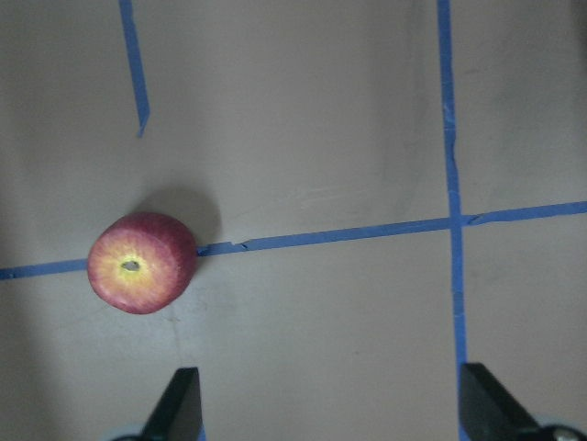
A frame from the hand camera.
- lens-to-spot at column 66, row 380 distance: 39 cm
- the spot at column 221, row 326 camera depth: 38 cm
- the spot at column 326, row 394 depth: 39 cm
